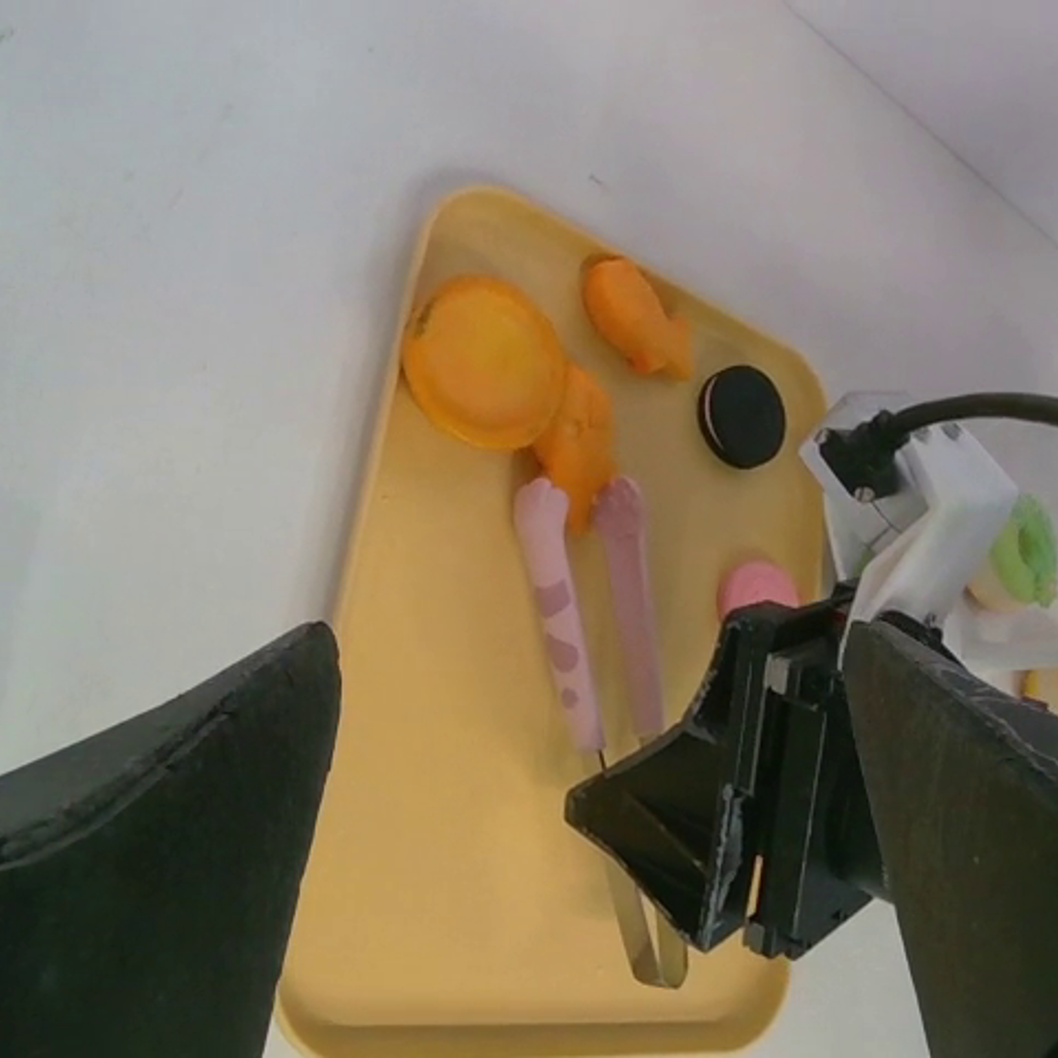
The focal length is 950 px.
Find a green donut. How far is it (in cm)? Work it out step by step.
Position in the image: (1021, 556)
Edges: (1023, 494), (1023, 602)
Size in pixels = 602 − 494 = 108 px
Real size ≈ 6.1 cm
Distance from the camera = focal length × real size ÷ size in pixels = 950 × 6.1 ÷ 108 = 53.7 cm
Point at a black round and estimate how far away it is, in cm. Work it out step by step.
Position in the image: (737, 408)
Edges: (719, 372), (764, 461)
Size in pixels = √((764 − 719)² + (461 − 372)²) = 100 px
Real size ≈ 4.5 cm
Distance from the camera = focal length × real size ÷ size in pixels = 950 × 4.5 ÷ 100 = 42.8 cm
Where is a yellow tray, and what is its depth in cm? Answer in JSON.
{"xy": [457, 948], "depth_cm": 32.0}
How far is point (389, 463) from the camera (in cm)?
33.4
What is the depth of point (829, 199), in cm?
51.2
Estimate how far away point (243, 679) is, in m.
0.12
